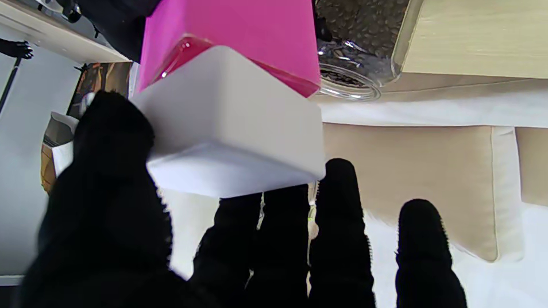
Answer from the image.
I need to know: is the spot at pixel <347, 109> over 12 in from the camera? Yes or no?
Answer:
yes
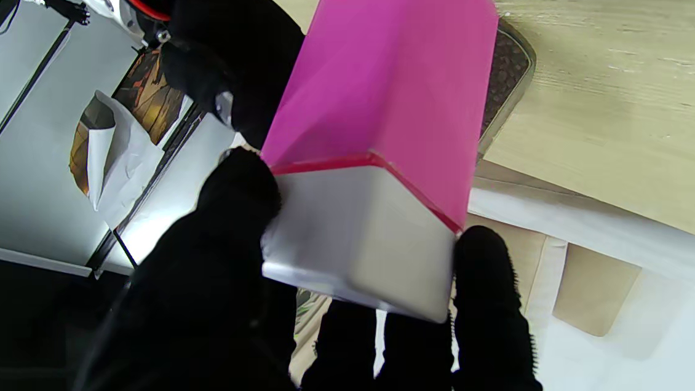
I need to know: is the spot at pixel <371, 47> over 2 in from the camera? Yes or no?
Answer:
yes
